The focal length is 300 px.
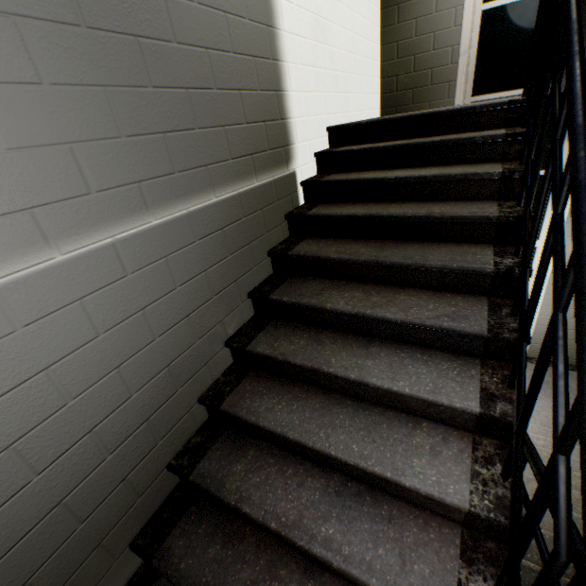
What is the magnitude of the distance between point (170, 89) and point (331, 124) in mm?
1817

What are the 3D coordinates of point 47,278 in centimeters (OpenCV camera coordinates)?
(-83, -5, 102)

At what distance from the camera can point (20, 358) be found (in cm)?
99

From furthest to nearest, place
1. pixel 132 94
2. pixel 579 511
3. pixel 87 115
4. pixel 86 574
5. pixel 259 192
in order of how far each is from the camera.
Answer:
pixel 579 511, pixel 259 192, pixel 86 574, pixel 132 94, pixel 87 115

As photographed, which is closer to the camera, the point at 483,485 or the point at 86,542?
the point at 483,485

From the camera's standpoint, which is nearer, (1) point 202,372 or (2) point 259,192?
(1) point 202,372

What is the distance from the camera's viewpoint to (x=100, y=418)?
1243mm

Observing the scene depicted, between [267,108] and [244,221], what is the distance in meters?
0.76

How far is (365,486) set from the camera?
135cm

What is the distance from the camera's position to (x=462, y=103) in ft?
11.8

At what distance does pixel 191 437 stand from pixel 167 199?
1275mm

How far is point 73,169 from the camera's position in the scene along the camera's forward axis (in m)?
1.05

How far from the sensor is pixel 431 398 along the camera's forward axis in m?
1.30

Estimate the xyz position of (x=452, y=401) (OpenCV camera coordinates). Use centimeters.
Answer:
(67, 45, 126)

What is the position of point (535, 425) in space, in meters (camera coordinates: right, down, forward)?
(2.79, 1.53, 3.47)

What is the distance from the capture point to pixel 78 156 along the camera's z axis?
3.47 ft

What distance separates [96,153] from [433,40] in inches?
159

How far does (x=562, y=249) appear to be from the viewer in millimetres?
862

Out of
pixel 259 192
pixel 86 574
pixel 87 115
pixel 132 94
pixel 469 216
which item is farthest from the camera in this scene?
pixel 259 192

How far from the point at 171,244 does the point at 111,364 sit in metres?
0.58

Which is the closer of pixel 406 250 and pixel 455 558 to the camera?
pixel 455 558

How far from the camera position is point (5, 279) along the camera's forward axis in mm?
931

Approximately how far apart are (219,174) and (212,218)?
0.25m
